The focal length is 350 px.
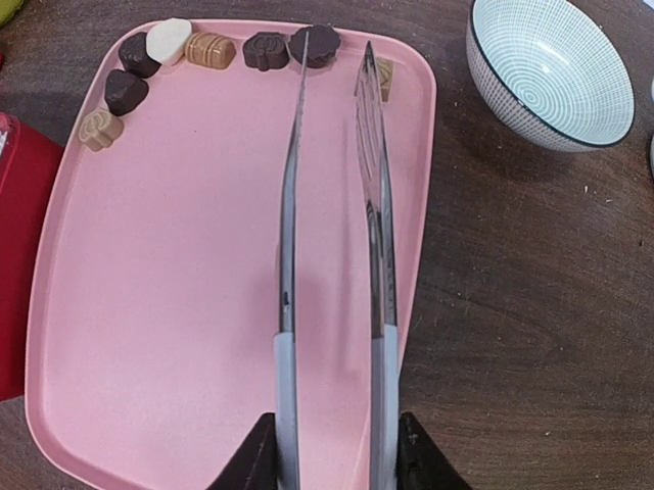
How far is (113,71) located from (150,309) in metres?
0.152

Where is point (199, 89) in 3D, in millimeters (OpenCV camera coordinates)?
(-82, -95, 190)

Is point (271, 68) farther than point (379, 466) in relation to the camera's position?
Yes

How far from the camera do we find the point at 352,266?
176mm

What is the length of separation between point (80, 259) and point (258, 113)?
0.459 feet

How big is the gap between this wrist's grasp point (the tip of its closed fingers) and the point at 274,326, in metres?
0.085

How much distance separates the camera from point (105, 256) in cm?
17.3

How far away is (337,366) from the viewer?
0.168m

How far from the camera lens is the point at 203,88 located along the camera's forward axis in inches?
7.47

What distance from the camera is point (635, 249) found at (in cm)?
18.3

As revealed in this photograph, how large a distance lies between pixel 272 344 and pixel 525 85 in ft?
0.719

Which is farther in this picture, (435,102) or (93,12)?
(93,12)

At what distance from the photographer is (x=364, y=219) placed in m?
0.180

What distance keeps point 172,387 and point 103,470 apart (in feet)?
0.287

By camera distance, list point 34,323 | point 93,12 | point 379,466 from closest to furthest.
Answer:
point 379,466 < point 34,323 < point 93,12

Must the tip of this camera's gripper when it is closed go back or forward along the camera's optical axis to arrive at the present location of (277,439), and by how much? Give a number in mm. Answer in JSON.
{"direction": "back", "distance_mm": 19}

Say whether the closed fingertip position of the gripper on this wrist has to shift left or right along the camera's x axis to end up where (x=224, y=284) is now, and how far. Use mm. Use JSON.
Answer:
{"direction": "left", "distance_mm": 57}

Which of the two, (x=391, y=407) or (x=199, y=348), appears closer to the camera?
(x=391, y=407)

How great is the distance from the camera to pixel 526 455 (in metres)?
0.163

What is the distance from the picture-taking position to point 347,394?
0.545 feet

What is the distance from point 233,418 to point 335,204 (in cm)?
12.6

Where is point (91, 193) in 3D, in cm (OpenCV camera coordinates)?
(-14.9, -3.0, 17.8)

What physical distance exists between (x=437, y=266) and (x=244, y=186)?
4.41 inches

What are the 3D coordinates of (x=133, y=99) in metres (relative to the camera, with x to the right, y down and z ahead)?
(-0.125, -0.090, 0.181)

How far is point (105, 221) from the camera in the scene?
17.6 cm

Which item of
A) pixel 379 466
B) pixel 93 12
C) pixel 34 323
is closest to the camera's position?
pixel 379 466

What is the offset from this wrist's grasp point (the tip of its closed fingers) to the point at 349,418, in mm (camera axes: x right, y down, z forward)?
(8, 37, 72)
